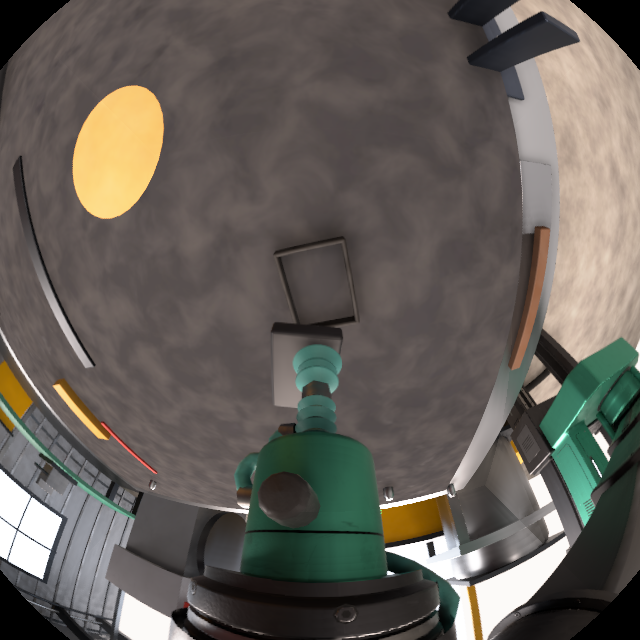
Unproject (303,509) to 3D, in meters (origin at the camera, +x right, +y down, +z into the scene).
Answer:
(-0.003, 0.038, 0.038)

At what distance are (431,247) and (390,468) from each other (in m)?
0.403

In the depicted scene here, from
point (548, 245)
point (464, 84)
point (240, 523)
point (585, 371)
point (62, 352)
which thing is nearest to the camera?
point (464, 84)

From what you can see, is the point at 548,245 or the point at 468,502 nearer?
the point at 548,245

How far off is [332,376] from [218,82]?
0.781 ft

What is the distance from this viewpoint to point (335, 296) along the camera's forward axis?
0.721 ft

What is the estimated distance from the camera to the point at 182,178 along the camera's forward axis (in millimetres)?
163

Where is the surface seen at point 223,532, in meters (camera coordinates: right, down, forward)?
(-0.660, 1.452, 1.131)

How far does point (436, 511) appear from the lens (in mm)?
1161

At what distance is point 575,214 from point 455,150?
1.736m

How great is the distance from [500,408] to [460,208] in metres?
0.355

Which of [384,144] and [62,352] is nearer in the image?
[384,144]

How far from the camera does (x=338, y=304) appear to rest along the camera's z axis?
224 millimetres

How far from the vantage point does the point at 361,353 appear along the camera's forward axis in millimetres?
252

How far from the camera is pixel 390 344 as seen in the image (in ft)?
0.808

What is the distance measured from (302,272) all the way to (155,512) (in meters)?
2.088

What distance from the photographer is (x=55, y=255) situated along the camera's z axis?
0.183 meters

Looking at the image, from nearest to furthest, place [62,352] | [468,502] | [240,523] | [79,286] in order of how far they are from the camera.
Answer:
[79,286] < [62,352] < [468,502] < [240,523]

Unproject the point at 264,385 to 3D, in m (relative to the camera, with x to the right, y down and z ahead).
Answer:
(-0.066, 0.077, 0.277)

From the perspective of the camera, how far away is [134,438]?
0.384 m

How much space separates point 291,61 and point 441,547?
653.5cm

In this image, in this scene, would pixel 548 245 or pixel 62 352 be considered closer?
pixel 548 245

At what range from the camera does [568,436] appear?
0.333m
